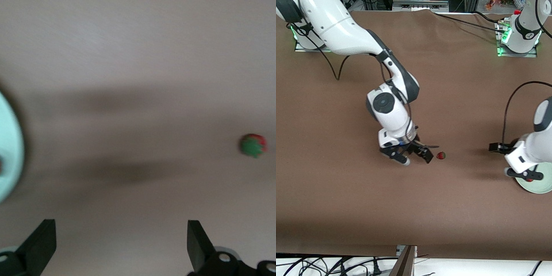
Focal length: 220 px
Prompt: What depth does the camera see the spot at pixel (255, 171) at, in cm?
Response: ~33.9 centimetres.

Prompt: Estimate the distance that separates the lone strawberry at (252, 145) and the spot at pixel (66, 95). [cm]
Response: ~25.2 centimetres.

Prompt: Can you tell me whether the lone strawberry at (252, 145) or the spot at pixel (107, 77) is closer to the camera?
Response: The spot at pixel (107, 77).

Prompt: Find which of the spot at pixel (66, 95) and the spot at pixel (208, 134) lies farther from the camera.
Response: The spot at pixel (208, 134).

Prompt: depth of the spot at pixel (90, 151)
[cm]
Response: ~28.6 centimetres.

